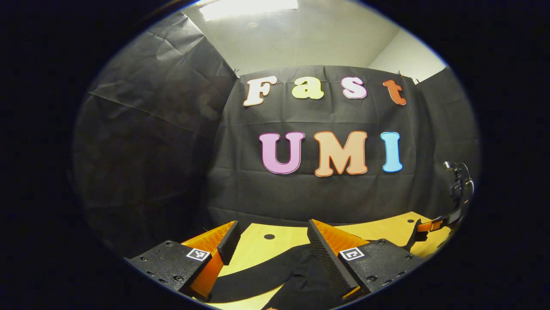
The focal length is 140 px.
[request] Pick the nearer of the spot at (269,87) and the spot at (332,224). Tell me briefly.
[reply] The spot at (332,224) is nearer the lens.
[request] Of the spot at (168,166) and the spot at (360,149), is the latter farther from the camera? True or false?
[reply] True.
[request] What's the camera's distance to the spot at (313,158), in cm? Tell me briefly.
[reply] About 79.9 cm.
